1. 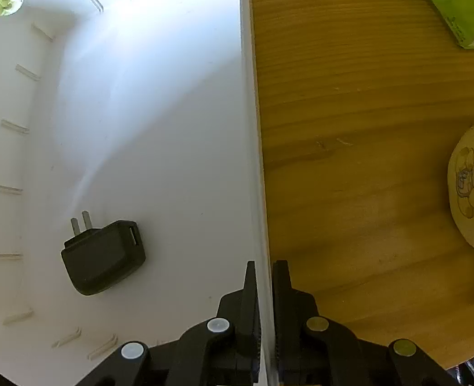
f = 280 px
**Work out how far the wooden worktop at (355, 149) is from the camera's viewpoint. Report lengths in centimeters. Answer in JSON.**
{"value_cm": 18.5}

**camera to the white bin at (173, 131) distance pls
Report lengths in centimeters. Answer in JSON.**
{"value_cm": 18.2}

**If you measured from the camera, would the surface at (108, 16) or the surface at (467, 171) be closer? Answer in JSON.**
{"value": "surface at (467, 171)"}

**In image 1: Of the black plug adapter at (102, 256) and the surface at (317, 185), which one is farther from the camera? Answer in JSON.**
{"value": "surface at (317, 185)"}

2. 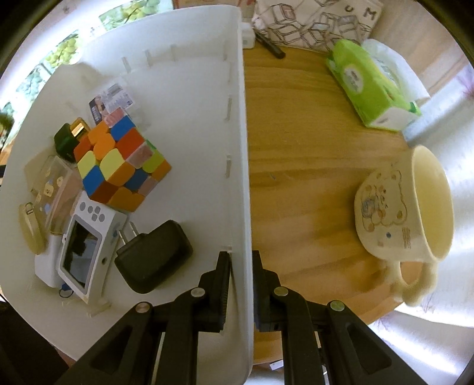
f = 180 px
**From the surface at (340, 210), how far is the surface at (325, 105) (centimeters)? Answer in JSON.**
{"value_cm": 30.3}

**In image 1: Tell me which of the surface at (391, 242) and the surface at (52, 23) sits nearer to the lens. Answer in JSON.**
{"value": "surface at (391, 242)"}

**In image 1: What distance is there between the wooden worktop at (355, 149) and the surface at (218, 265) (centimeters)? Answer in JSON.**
{"value_cm": 12.2}

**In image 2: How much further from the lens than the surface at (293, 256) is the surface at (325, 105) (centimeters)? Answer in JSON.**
{"value_cm": 8.6}

